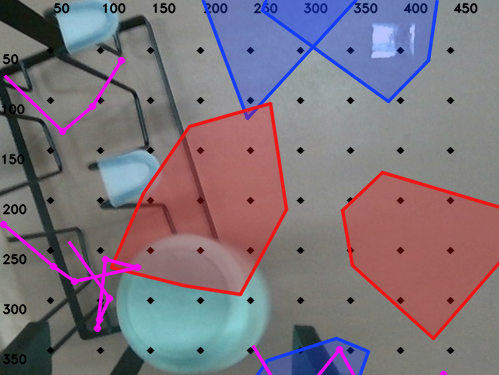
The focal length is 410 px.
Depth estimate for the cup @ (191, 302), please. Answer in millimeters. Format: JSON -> {"value_mm": 218}
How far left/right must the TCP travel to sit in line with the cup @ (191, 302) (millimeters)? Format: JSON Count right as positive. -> {"right_mm": 6}
